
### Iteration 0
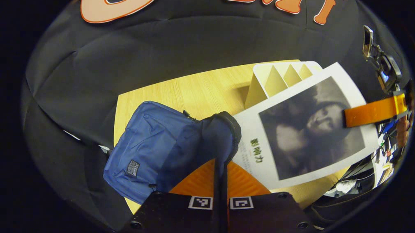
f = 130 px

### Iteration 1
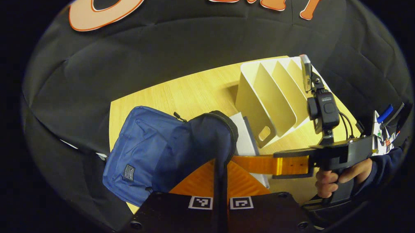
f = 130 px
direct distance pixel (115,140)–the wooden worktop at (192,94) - 39.4 cm
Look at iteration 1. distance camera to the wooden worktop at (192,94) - 54.4 cm
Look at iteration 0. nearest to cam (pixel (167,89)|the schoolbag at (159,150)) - the schoolbag at (159,150)
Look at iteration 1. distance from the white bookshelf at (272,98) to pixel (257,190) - 37.8 cm
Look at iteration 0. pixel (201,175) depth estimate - 11.0 cm
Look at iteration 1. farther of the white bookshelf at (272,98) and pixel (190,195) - the white bookshelf at (272,98)
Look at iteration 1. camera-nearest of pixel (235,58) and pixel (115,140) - pixel (115,140)
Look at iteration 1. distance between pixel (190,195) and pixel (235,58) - 65.5 cm
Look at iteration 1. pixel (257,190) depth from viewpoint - 7.8 cm
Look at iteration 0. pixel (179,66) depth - 50.9 cm
